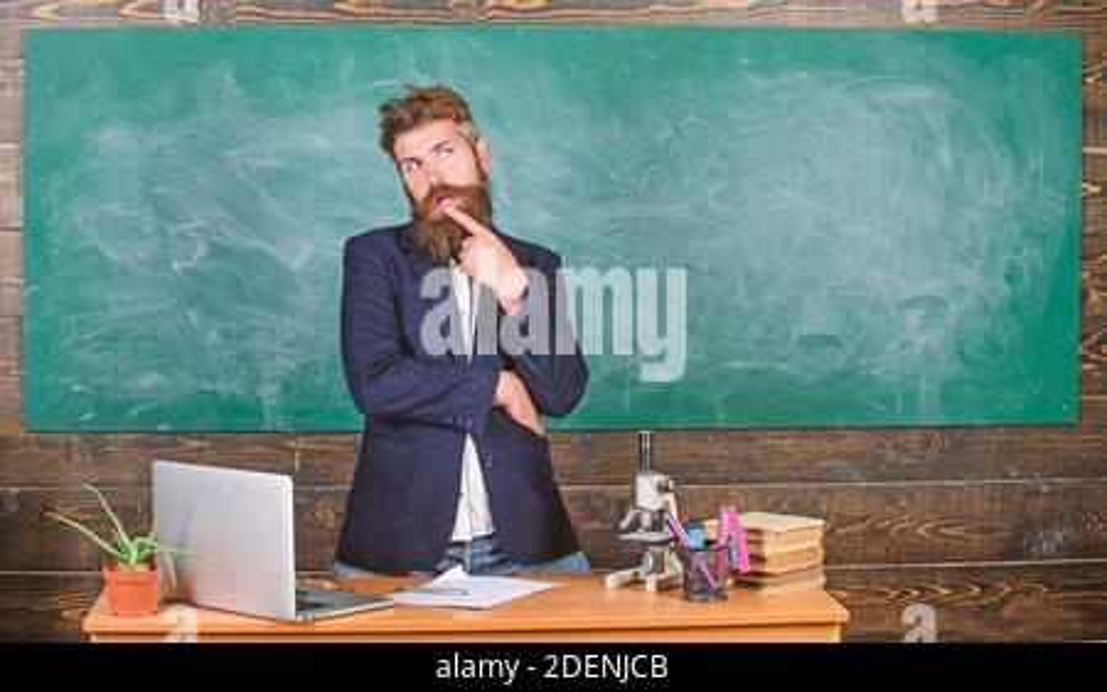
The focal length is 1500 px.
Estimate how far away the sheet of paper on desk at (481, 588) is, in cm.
299.8
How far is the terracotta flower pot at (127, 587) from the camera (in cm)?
279.5
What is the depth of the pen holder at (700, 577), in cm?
293.6
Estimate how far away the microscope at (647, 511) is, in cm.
310.0
